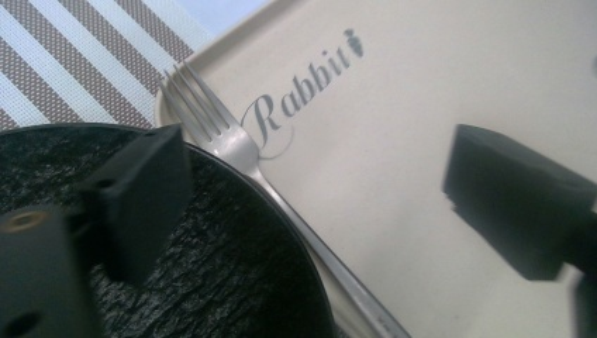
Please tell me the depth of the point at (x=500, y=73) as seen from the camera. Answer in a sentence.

Along the camera's viewing axis, the point at (x=500, y=73) is 20.1 centimeters out.

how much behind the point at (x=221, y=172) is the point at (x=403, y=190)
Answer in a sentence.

Along the optical axis, the point at (x=403, y=190) lies beyond the point at (x=221, y=172) by 3.4 centimeters.

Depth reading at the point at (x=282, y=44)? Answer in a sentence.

The depth at the point at (x=282, y=44) is 18.1 centimeters.

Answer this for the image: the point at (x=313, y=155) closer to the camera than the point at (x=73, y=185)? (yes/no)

No

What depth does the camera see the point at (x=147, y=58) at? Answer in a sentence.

The point at (x=147, y=58) lies at roughly 16.9 centimeters from the camera.

